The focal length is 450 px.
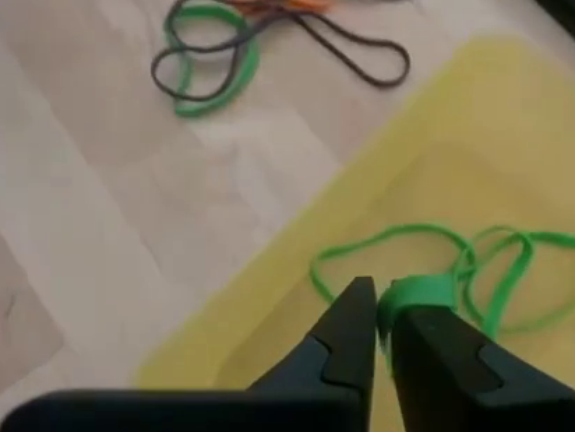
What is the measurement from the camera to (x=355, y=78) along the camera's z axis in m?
0.237

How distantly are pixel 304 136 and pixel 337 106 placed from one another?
2.4 centimetres

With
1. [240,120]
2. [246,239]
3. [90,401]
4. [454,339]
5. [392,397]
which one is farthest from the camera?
[240,120]

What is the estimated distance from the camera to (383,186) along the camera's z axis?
21.7 cm

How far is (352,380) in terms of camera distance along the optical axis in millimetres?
60

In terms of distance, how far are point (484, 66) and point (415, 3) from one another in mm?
55

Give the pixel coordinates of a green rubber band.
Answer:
(417, 295)

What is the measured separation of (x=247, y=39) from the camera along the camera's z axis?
0.245m

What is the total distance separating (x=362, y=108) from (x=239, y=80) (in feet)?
0.211

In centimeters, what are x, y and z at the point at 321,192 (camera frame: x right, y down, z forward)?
(1.7, -1.1, 21.7)

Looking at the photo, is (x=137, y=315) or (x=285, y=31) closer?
(x=137, y=315)

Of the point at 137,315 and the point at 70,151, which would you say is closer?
the point at 137,315

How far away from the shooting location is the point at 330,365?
64 millimetres

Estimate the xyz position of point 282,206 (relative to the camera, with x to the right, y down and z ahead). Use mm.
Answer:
(-2, -5, 216)

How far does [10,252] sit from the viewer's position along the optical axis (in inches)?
8.41

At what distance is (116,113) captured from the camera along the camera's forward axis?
0.235 meters

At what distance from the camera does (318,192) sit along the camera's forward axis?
0.713 feet
